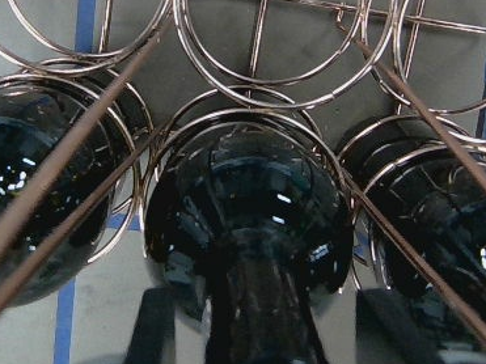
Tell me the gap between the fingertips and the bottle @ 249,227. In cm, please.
3.2 centimetres
